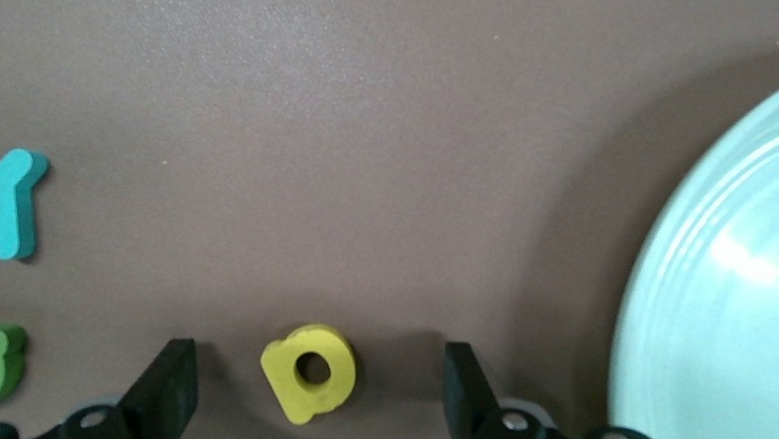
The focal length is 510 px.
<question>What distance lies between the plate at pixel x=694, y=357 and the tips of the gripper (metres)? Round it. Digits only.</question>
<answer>0.11</answer>
